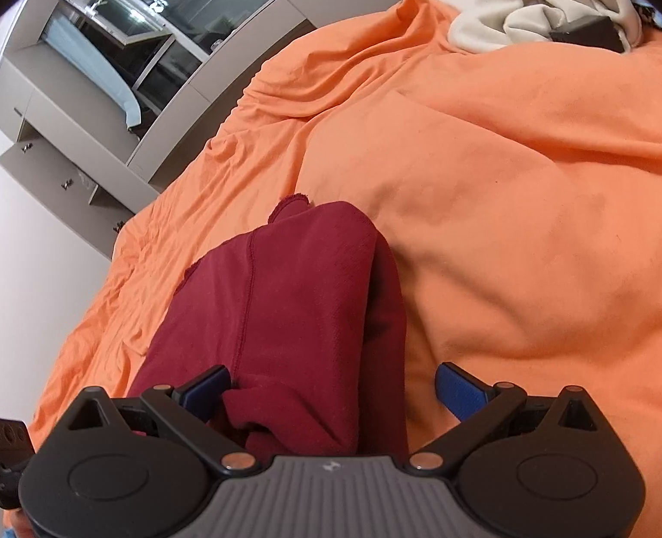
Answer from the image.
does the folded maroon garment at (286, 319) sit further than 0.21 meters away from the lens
no
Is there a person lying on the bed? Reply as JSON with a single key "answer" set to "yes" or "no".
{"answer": "no"}
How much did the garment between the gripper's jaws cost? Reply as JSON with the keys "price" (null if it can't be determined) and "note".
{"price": null, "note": "The photo doesn't show what the garment cost, so I can't tell."}
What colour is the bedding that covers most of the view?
Orange
